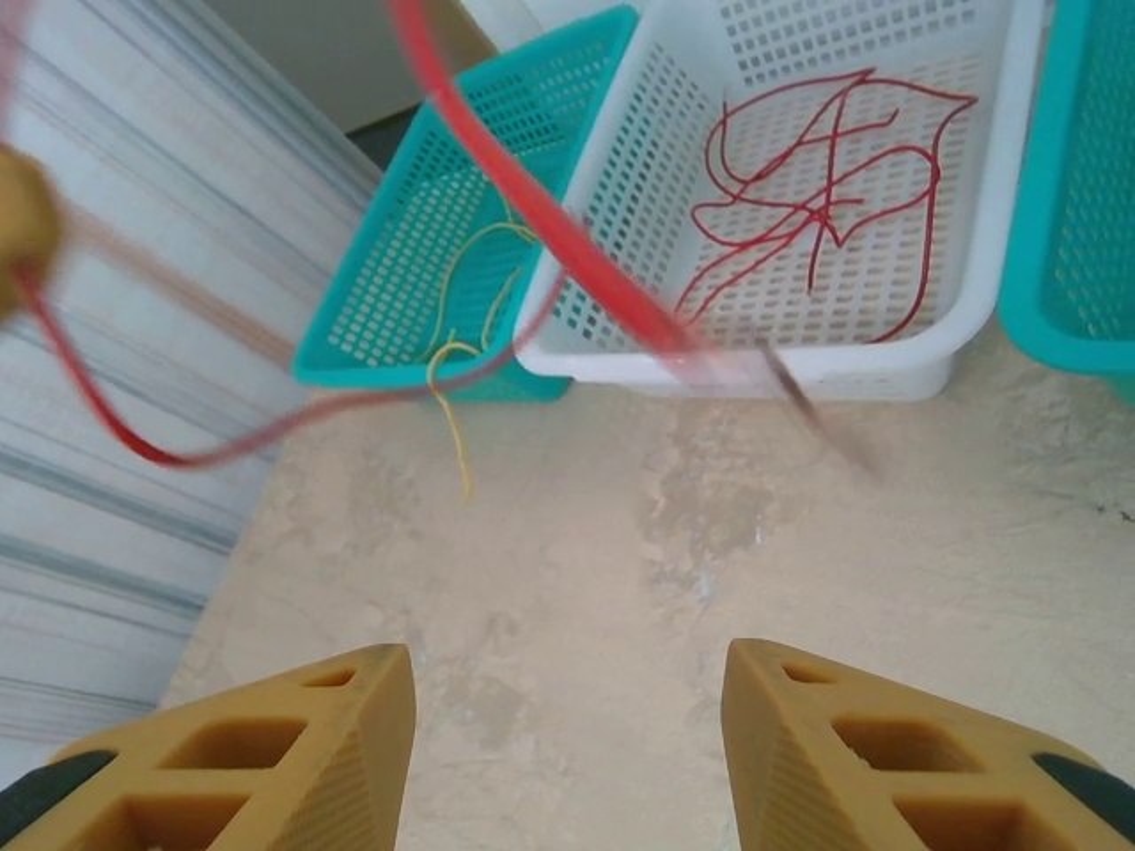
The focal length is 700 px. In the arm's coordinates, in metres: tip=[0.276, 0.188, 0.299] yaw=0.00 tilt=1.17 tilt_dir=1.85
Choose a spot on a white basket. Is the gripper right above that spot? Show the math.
White basket: at (781, 364)
Going straight down, the gripper lands at: (958, 840)
Offset right in the picture ≈ -0.002 m
Offset up in the picture ≈ 0.180 m
Picture right, in the arm's axes = (cos(yaw), sin(yaw)) = (cos(0.00), sin(0.00)) = (1.000, 0.000)
Picture up, in the arm's axes = (-sin(yaw), cos(yaw)) = (0.000, 1.000)
Move = offset right × picture right + offset up × picture up = -0.002 × (1.000, 0.000) + 0.180 × (0.000, 1.000) = (-0.002, 0.180) m
Goal = tip + move = (0.276, 0.188) + (-0.002, 0.180) = (0.274, 0.368) m
Distance to move = √((-0.002)² + 0.180²) = 0.180 m
Lined up (within 0.02 m)? 0.180 ≥ 0.02, so no
